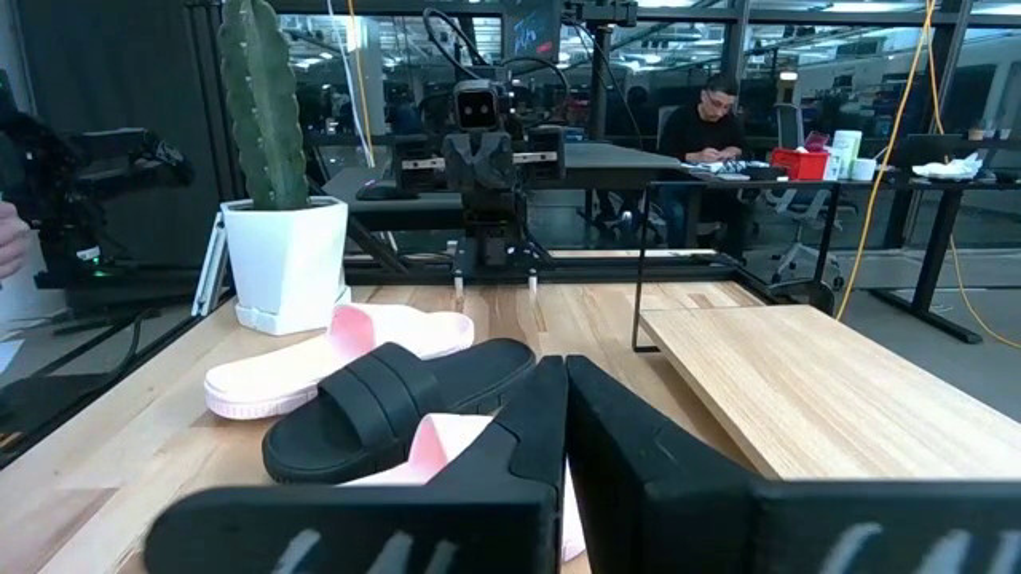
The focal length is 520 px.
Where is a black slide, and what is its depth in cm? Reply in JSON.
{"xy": [339, 440], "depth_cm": 36.6}
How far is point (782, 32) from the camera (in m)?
3.674
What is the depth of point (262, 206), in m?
0.584
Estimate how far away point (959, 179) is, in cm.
246.4
